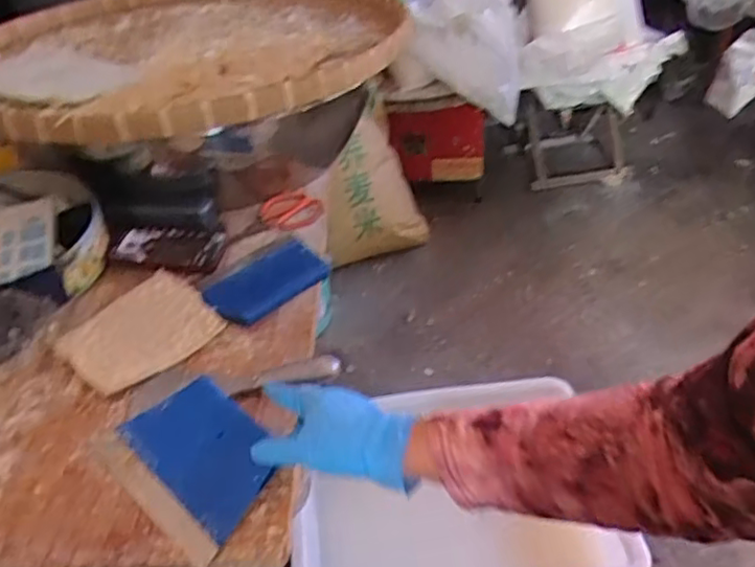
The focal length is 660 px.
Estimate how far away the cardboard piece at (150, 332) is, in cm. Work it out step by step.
Opposite edges: (79, 377), (200, 293)
True size ≈ 17.6 cm
Size in pixels = √((200 − 79)² + (377 − 293)²) = 147 px
Depth = focal length × true size / size in pixels = 660 × 17.6 / 147 = 79.0 cm
